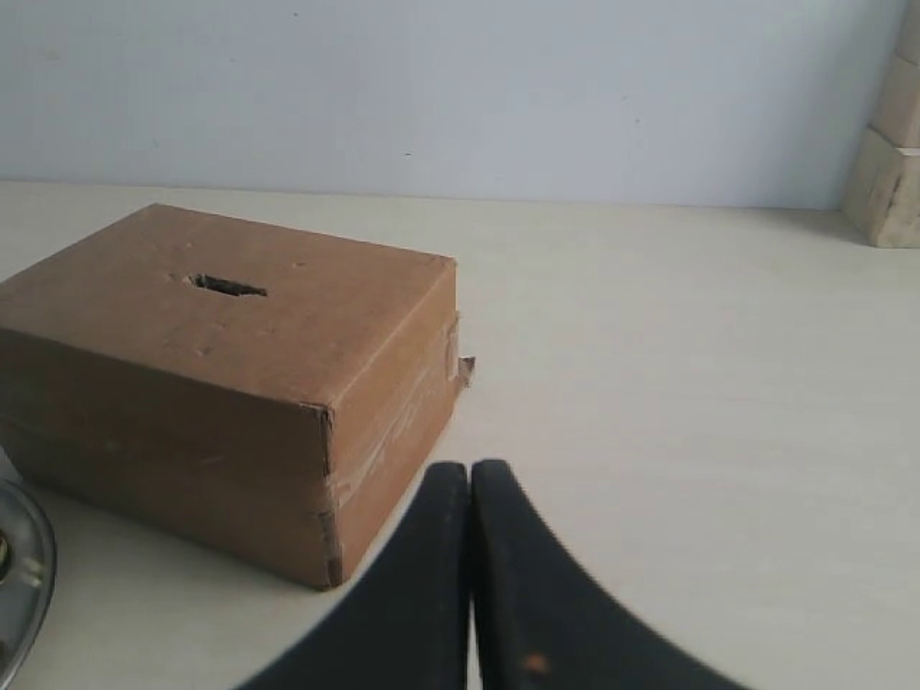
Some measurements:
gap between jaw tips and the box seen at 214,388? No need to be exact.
19cm
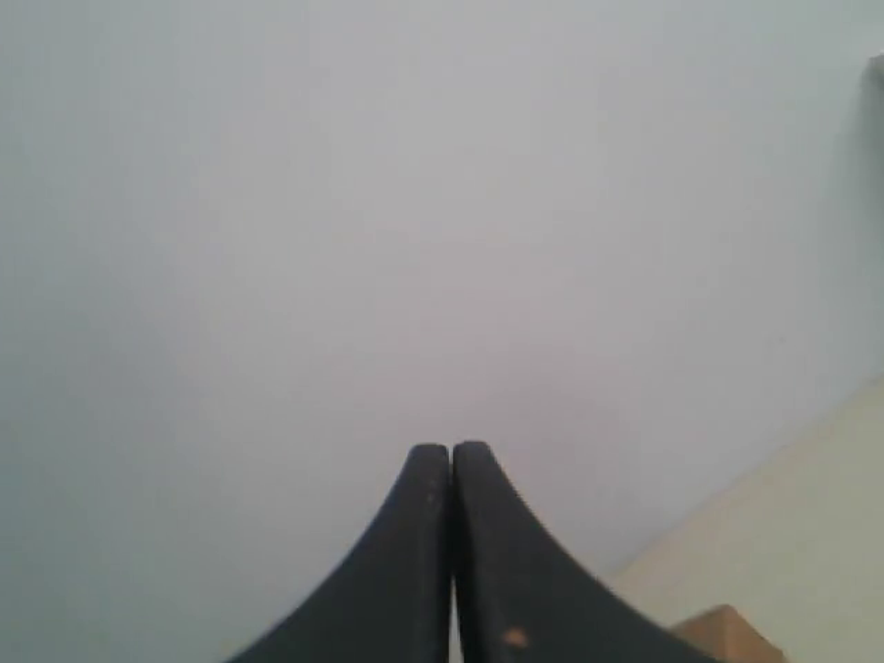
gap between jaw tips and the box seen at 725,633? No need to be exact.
30cm
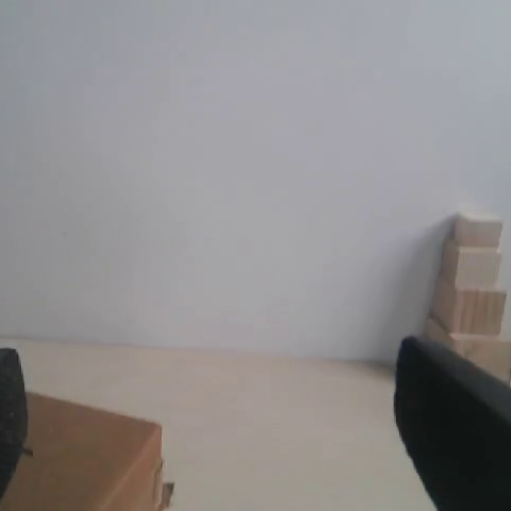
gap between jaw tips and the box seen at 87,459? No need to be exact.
29cm
